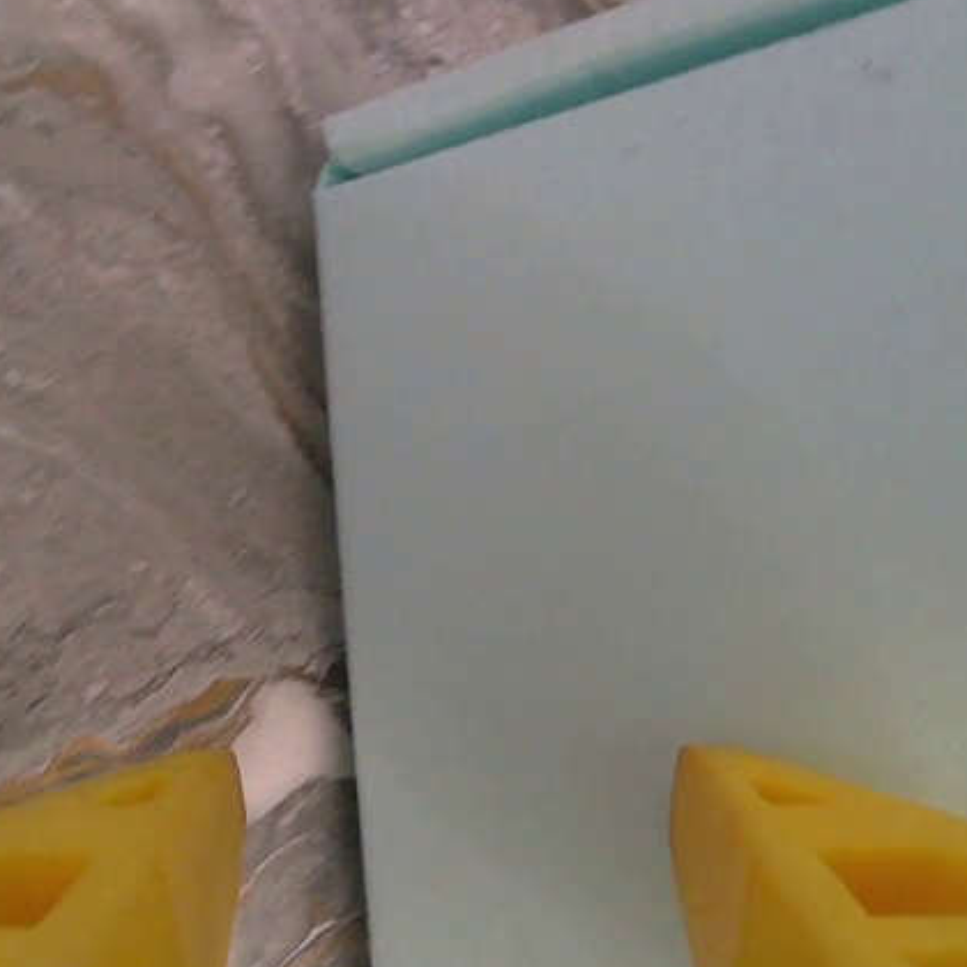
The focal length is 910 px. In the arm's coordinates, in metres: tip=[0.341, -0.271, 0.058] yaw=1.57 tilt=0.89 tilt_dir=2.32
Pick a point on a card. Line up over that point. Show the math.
Card: at (731, 417)
Going straight down, the gripper lands at: (256, 744)
Gap right in the image ≈ 0.018 m
Gap up in the image ≈ 0.039 m
Image right, in the arm's axes = (cos(yaw), sin(yaw)) = (cos(1.57), sin(1.57)) = (0.001, 1.000)
Image up, in the arm's axes = (-sin(yaw), cos(yaw)) = (-1.000, 0.001)
Move = gap right · image right + gap up · image up = 0.018 · (0.001, 1.000) + 0.039 · (-1.000, 0.001) = (-0.039, 0.018) m
Target = tip + move = (0.341, -0.271) + (-0.039, 0.018) = (0.302, -0.253) m
Length of the move = √((-0.039)² + 0.018²) = 0.043 m
Lined up before the move (within 0.02 m)? 0.043 ≥ 0.02, so no
